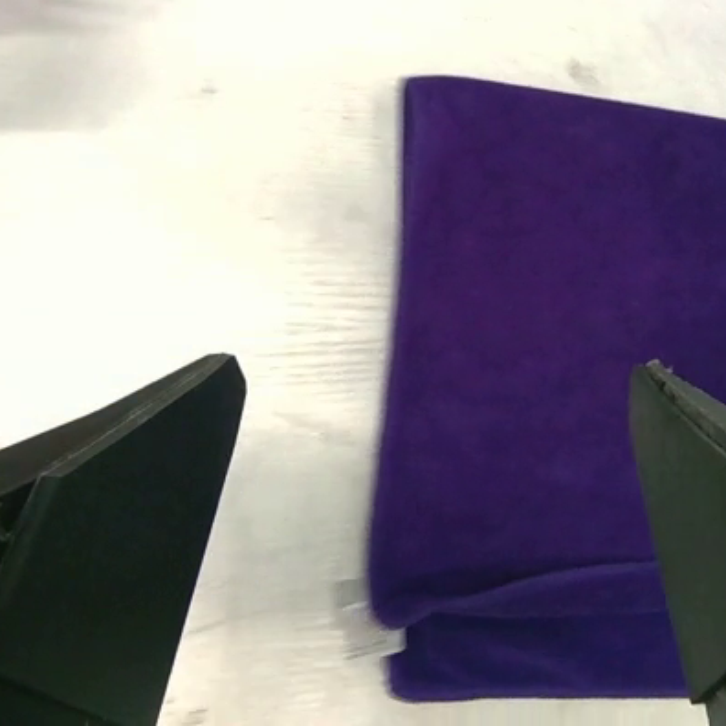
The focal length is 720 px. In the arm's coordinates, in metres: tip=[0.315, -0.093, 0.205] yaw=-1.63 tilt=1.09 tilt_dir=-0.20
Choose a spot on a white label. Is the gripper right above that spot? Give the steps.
White label: pixel (369, 642)
Where the gripper would land: (339, 406)
Error right in the image: about 0.017 m
Error up in the image: about -0.104 m
Image right, in the arm's axes = (cos(yaw), sin(yaw)) = (cos(-1.63), sin(-1.63)) = (-0.059, -0.998)
Image up, in the arm's axes = (-sin(yaw), cos(yaw)) = (0.998, -0.059)
Move = error right * image right + error up * image up = 0.017 * (-0.059, -0.998) + (-0.104) * (0.998, -0.059) = (-0.105, -0.011) m
New position = tip + move = (0.315, -0.093) + (-0.105, -0.011) = (0.210, -0.104) m
Distance to move = sqrt((-0.105)^2 + (-0.011)^2) = 0.106 m
Lined up (within 0.02 m)? 0.106 >= 0.02, so no
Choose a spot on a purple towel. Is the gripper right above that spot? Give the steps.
Purple towel: pixel (589, 239)
Where the gripper would land: (339, 406)
Error right in the image: about 0.123 m
Error up in the image: about 0.086 m
Image right, in the arm's axes = (cos(yaw), sin(yaw)) = (cos(-1.63), sin(-1.63)) = (-0.059, -0.998)
Image up, in the arm's axes = (-sin(yaw), cos(yaw)) = (0.998, -0.059)
Move = error right * image right + error up * image up = 0.123 * (-0.059, -0.998) + 0.086 * (0.998, -0.059) = (0.079, -0.128) m
New position = tip + move = (0.315, -0.093) + (0.079, -0.128) = (0.394, -0.221) m
Distance to move = sqrt(0.079^2 + (-0.128)^2) = 0.150 m
Lined up (within 0.02 m)? 0.150 >= 0.02, so no
